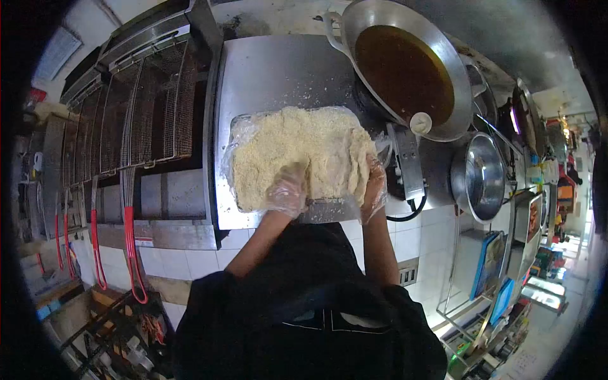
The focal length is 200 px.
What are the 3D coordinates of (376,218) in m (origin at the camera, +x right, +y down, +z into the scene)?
(0.152, 0.066, 0.423)

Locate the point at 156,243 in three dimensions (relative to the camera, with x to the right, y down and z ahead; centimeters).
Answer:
(-50.9, 18.0, 48.1)

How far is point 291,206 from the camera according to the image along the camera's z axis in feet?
1.41

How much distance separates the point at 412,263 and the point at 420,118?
1.63m

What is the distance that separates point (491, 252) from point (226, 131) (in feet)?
7.22

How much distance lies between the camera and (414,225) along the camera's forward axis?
4.907 ft

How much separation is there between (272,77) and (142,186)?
62.7 centimetres

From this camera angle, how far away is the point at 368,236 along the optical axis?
1.412 feet

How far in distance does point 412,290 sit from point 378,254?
1.62m

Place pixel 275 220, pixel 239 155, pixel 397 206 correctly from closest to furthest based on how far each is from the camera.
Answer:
pixel 275 220
pixel 239 155
pixel 397 206

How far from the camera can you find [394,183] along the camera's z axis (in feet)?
2.04

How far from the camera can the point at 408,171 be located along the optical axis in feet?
1.82

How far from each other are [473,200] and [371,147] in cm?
71.5

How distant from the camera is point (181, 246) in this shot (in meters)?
0.49

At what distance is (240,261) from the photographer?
15.19 inches

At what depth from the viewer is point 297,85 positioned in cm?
56.8

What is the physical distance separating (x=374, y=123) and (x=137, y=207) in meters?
0.88

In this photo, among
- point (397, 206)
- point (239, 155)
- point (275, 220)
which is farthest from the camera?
point (397, 206)

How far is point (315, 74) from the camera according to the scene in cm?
57.3

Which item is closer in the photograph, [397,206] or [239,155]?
[239,155]

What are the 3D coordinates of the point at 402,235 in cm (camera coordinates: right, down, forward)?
(79.6, 39.3, 151.5)

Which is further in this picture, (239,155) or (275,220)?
(239,155)

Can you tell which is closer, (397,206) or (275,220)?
(275,220)
